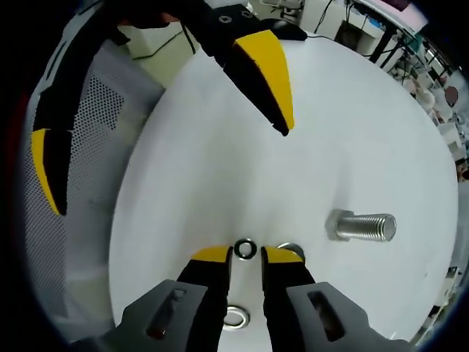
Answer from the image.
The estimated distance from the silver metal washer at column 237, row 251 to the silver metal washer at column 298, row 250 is two inches.
